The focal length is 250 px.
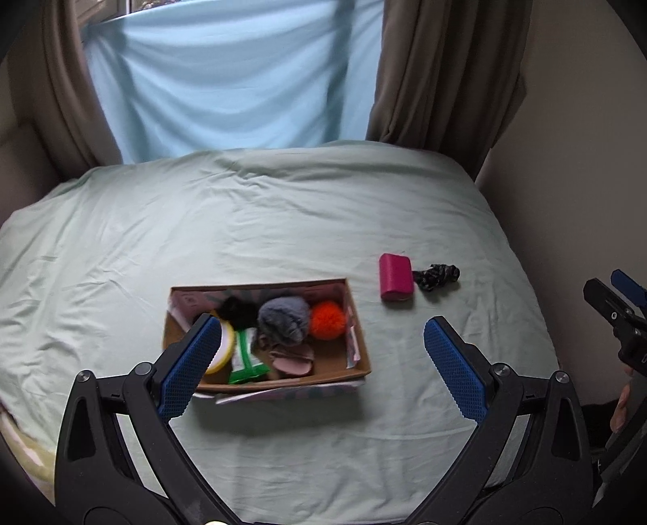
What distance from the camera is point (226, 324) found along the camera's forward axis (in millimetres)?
402

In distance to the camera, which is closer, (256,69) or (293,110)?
(256,69)

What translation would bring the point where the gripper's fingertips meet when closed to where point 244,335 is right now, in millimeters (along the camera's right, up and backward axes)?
(-136, -116, -269)

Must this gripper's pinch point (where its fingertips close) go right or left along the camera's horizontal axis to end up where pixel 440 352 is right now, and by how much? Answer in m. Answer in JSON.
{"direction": "right", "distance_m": 0.049}

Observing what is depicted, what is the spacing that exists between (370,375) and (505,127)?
3.236ft

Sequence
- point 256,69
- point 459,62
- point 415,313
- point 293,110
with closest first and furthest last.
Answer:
point 415,313 < point 459,62 < point 256,69 < point 293,110

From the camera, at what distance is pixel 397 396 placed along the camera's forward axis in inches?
14.74

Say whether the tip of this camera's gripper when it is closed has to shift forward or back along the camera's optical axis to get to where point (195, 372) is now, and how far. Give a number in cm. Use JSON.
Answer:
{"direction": "back", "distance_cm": 5.3}

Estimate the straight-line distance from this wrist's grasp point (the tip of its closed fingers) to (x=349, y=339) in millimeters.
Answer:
295

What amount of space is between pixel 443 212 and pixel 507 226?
0.379 metres

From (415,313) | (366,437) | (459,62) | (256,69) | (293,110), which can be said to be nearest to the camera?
(366,437)

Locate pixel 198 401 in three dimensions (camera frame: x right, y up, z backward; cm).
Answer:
(-21.9, -27.0, -33.9)

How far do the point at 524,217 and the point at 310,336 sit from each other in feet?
2.763

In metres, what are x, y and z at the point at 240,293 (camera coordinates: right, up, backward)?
(-0.139, -0.075, -0.402)

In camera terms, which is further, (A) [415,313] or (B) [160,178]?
(B) [160,178]

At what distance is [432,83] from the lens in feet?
2.137

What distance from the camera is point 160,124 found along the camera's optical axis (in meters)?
0.809

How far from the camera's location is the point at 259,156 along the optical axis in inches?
27.93

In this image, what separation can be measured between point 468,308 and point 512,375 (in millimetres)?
516

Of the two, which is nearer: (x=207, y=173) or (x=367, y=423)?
(x=367, y=423)

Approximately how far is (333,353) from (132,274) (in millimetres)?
499

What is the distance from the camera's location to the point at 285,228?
59.4 centimetres

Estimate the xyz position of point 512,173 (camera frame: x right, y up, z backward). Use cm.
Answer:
(72.4, 28.9, -70.8)

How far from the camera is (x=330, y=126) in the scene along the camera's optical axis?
979 mm

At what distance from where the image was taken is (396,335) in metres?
0.451

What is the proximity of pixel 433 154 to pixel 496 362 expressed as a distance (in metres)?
0.723

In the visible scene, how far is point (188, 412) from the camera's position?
322mm
